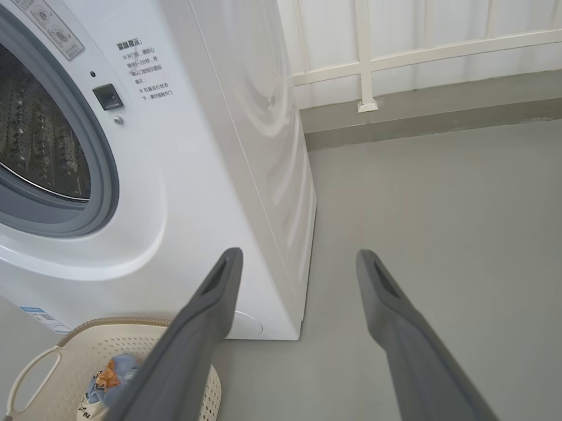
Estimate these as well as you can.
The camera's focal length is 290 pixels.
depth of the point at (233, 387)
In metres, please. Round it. 0.48 meters.
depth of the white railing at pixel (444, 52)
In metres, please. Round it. 0.91 meters.
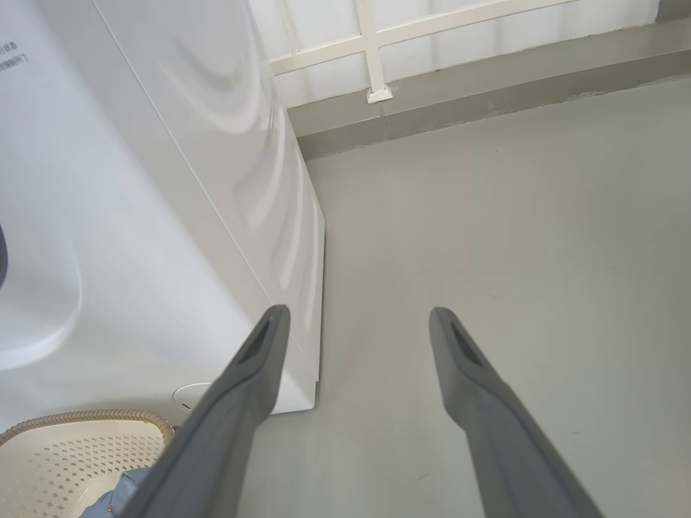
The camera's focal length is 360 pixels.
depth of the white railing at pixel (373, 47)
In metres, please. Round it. 0.93 meters.
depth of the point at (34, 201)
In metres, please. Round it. 0.25 meters.
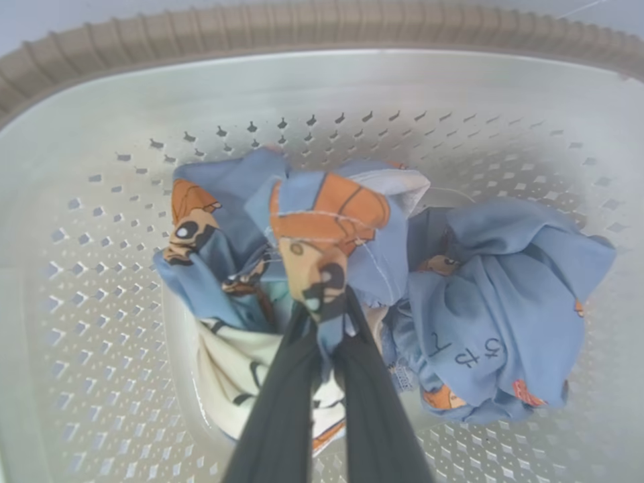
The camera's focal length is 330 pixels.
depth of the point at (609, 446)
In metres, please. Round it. 0.17 meters.
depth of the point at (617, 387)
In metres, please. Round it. 0.17 meters.
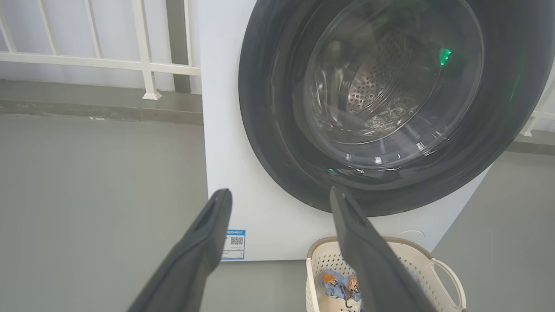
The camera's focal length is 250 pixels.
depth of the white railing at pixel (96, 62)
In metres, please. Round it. 1.07 meters.
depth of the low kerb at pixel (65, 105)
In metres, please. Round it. 1.05 meters.
